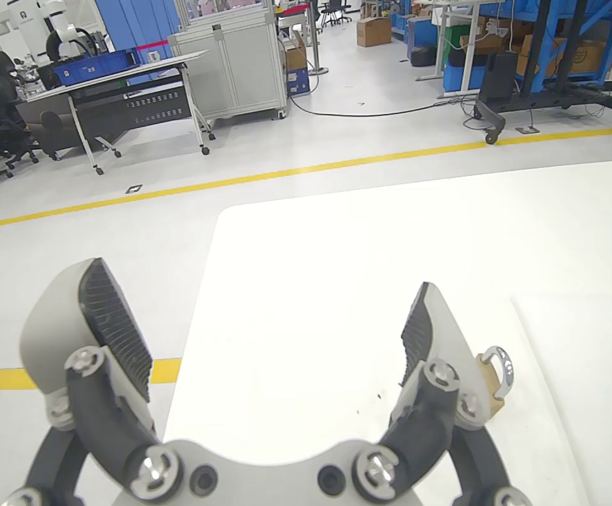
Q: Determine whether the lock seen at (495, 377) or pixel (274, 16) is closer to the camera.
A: lock seen at (495, 377)
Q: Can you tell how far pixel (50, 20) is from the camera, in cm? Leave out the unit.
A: 245
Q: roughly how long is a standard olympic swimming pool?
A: 50 metres
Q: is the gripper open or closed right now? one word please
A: open
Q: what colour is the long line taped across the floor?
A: the line on the floor is yellow.
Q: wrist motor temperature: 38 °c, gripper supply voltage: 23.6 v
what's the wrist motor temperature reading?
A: 38 °c
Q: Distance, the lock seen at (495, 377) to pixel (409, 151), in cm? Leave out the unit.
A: 225
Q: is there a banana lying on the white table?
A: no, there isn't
